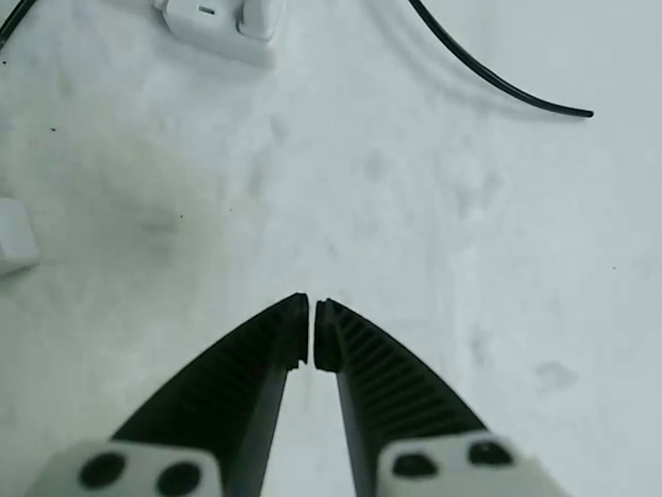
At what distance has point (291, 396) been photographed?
213 mm

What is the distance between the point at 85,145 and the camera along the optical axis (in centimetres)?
20.9

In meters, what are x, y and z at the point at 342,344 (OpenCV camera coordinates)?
(0.000, 0.024, 0.116)

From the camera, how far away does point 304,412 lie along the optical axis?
21.3 centimetres

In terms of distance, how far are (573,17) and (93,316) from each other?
0.868 ft

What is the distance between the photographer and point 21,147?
20.7 cm

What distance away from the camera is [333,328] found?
0.124m

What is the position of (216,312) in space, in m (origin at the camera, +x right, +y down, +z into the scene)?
(-0.057, 0.029, 0.212)

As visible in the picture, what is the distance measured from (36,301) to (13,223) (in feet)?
0.116

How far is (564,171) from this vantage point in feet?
0.737

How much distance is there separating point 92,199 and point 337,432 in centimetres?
15.2

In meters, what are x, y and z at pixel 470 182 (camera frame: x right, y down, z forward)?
(0.061, -0.031, 0.221)

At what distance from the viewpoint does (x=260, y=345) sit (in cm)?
11.3

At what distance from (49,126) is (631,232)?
0.275 m

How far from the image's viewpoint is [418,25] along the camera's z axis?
0.221 m

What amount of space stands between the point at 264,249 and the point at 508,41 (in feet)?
0.499

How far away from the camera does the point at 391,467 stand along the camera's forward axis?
2.93 inches

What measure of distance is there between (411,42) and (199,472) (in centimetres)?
20.5
